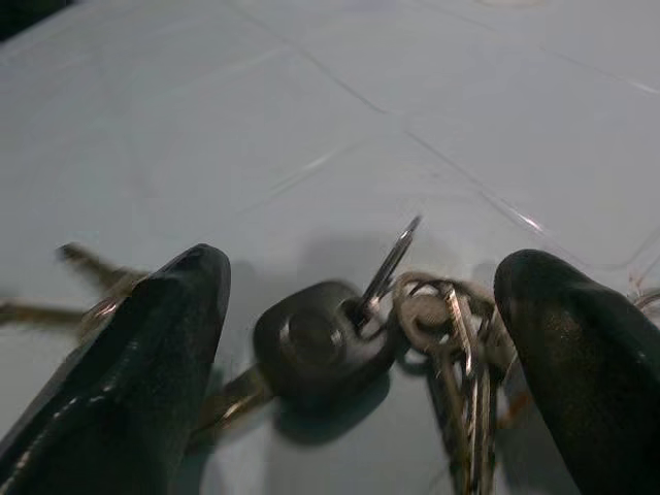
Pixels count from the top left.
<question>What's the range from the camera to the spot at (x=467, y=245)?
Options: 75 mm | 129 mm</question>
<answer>129 mm</answer>
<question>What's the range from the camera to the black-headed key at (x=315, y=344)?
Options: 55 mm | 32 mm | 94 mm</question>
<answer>94 mm</answer>
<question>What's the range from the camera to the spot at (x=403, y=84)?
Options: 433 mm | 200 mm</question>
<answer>200 mm</answer>
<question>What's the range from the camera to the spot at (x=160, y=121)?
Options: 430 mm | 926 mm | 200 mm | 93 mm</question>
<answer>200 mm</answer>
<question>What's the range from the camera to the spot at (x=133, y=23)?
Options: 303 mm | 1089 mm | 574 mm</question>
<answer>303 mm</answer>
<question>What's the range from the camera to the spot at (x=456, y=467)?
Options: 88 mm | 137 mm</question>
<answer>88 mm</answer>
